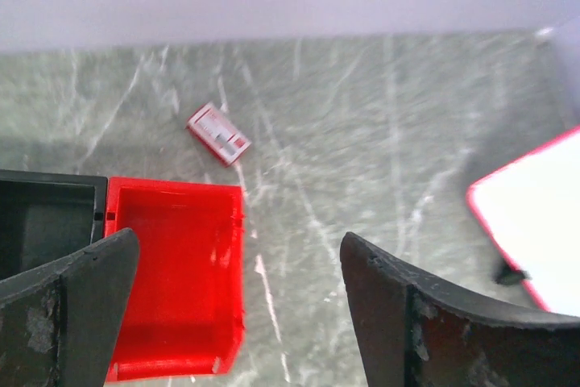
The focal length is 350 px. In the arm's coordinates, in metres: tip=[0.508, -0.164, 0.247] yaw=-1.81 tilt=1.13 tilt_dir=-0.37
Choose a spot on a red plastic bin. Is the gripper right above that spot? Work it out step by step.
Red plastic bin: pixel (180, 338)
Where the gripper would land: (187, 258)
Offset right in the picture ≈ -0.004 m
Offset up in the picture ≈ -0.080 m
Picture right, in the arm's axes = (cos(yaw), sin(yaw)) = (cos(-1.81), sin(-1.81)) = (-0.237, -0.972)
Picture up, in the arm's axes = (-sin(yaw), cos(yaw)) = (0.972, -0.237)
Move = offset right * picture right + offset up * picture up = -0.004 * (-0.237, -0.972) + (-0.080) * (0.972, -0.237) = (-0.077, 0.023) m
New position = tip + move = (0.508, -0.164) + (-0.077, 0.023) = (0.431, -0.141) m
Length of the move = sqrt((-0.077)^2 + 0.023^2) = 0.080 m
Lined up (within 0.02 m)? 0.080 >= 0.02, so no
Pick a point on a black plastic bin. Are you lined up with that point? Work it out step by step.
Black plastic bin: pixel (18, 218)
Where the gripper would land: (187, 258)
Offset right in the picture ≈ -0.168 m
Offset up in the picture ≈ 0.036 m
Picture right, in the arm's axes = (cos(yaw), sin(yaw)) = (cos(-1.81), sin(-1.81)) = (-0.237, -0.972)
Picture up, in the arm's axes = (-sin(yaw), cos(yaw)) = (0.972, -0.237)
Move = offset right * picture right + offset up * picture up = -0.168 * (-0.237, -0.972) + 0.036 * (0.972, -0.237) = (0.075, 0.155) m
New position = tip + move = (0.508, -0.164) + (0.075, 0.155) = (0.583, -0.009) m
Length of the move = sqrt(0.075^2 + 0.155^2) = 0.172 m
Lined up (within 0.02 m)? 0.172 >= 0.02, so no
